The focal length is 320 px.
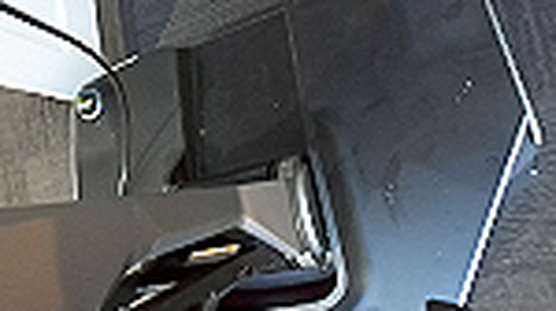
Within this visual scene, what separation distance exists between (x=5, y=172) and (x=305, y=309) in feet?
3.552

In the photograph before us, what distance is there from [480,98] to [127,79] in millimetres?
518

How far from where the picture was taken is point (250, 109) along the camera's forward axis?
0.491 m

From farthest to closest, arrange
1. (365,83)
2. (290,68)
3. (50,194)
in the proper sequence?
(50,194) → (290,68) → (365,83)

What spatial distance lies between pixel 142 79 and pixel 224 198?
39.6cm

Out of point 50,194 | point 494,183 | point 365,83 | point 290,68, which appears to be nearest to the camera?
point 494,183

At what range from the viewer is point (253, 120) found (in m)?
0.484

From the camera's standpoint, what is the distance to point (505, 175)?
0.342 metres

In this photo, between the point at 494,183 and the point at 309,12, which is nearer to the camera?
the point at 494,183

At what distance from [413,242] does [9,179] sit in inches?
45.62

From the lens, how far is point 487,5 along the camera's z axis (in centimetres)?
37.5

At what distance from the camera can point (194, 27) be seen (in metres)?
0.680

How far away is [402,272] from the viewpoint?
361mm

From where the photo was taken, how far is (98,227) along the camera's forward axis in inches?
4.92

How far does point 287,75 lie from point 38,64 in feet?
1.773

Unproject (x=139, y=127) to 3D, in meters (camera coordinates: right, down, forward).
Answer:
(-0.227, -0.045, 0.520)

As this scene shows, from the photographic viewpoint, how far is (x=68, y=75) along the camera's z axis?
27.76 inches

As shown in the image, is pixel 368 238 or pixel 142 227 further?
pixel 368 238

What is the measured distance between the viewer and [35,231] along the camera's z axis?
4.05 inches

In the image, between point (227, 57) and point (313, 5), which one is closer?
point (313, 5)

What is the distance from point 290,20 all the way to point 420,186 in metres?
0.284

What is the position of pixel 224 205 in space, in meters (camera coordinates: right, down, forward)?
(-0.037, 0.034, 0.221)

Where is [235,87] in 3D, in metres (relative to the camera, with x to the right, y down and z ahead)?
(-0.068, -0.109, 0.513)
